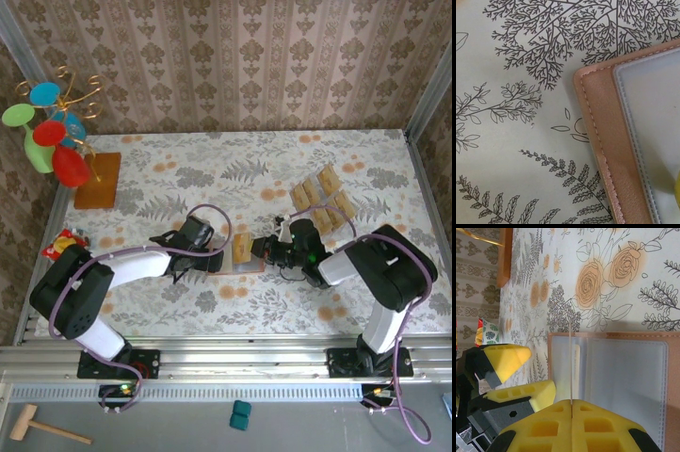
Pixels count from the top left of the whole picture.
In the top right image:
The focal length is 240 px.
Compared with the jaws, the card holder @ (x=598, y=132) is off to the right.
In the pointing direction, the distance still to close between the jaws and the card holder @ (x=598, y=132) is 1.5 centimetres.
